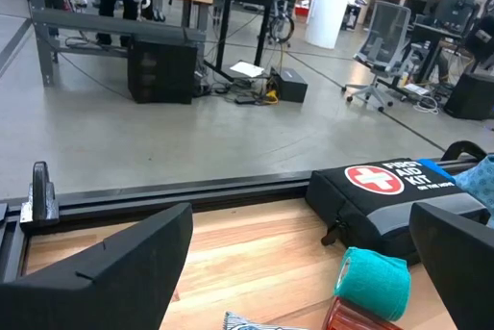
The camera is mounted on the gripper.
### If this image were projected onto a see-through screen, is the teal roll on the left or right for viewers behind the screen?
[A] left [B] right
[A]

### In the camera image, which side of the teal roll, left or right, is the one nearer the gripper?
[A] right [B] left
[B]

